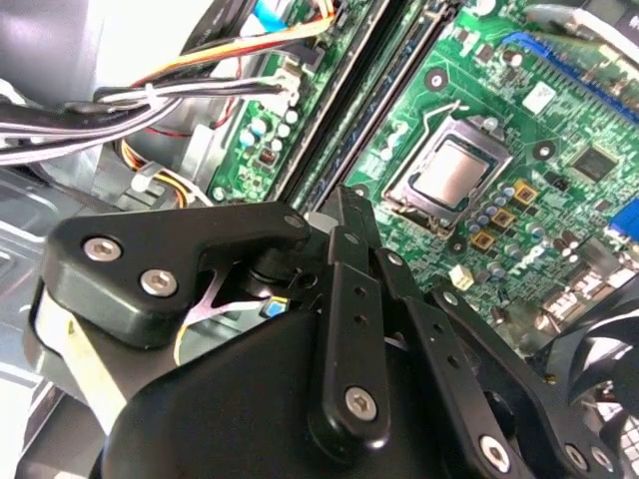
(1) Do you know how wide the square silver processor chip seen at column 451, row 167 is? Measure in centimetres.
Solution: 6.4 centimetres.
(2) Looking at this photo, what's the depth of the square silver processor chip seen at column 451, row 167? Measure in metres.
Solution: 0.221 metres.
